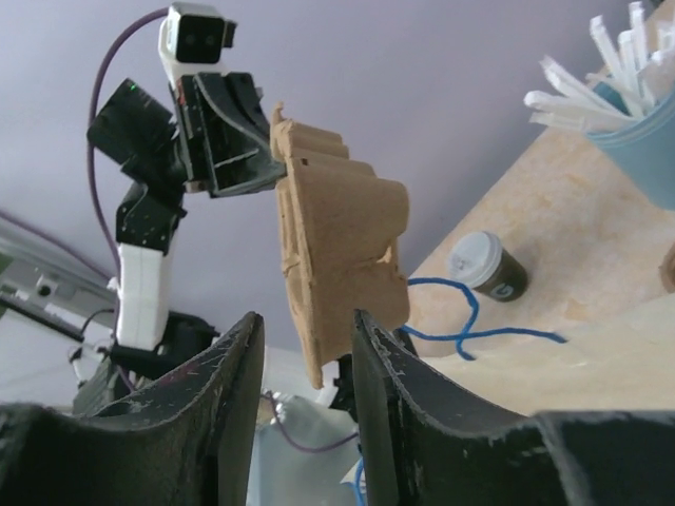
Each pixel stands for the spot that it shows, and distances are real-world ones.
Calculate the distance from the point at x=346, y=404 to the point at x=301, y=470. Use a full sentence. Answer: The actual distance between the point at x=346, y=404 and the point at x=301, y=470 is close to 32.3 centimetres.
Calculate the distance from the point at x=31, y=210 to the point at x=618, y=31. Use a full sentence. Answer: The actual distance between the point at x=31, y=210 and the point at x=618, y=31 is close to 109.1 centimetres.
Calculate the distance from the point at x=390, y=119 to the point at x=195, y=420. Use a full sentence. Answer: The actual distance between the point at x=390, y=119 and the point at x=195, y=420 is close to 81.5 centimetres.
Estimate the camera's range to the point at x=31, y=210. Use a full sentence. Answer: The z-distance from the camera to the point at x=31, y=210 is 80.6 centimetres.
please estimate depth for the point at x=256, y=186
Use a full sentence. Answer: The distance from the camera to the point at x=256, y=186 is 35.8 centimetres.
